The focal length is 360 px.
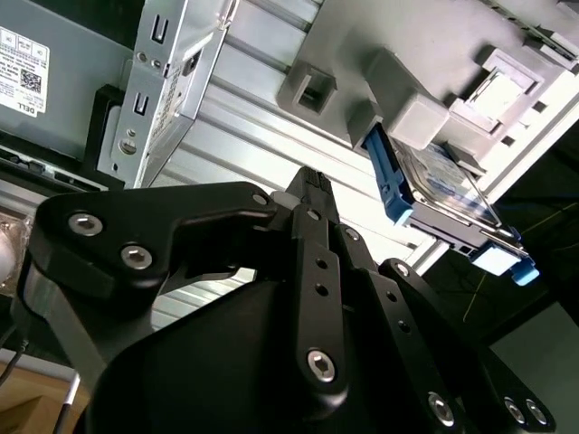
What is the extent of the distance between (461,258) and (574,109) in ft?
4.20

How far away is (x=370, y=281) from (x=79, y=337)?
7.0 centimetres

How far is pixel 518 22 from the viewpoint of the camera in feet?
0.93

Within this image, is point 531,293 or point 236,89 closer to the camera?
point 236,89

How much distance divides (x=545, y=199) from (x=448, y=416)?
1.26 metres

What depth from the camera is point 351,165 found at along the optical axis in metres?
0.39

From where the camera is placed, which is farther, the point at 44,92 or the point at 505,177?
the point at 505,177

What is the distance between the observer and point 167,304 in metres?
0.53

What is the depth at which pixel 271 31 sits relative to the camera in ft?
1.03

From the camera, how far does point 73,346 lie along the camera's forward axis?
0.226 ft

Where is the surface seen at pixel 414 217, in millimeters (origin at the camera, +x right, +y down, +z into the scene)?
(83, 1, 234)

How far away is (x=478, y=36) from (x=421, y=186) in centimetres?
16.3

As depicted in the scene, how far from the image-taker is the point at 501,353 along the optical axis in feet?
5.88

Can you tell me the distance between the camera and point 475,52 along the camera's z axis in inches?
12.20

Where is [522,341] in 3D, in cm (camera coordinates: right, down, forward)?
(112.7, 60.8, 170.4)

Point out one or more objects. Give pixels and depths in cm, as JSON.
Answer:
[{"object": "worktop", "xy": [245, 136], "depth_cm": 37.3}, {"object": "grey holder", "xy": [407, 108], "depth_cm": 20.2}]

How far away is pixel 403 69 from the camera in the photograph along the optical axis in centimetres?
25.1

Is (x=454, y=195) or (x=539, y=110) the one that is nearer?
(x=454, y=195)
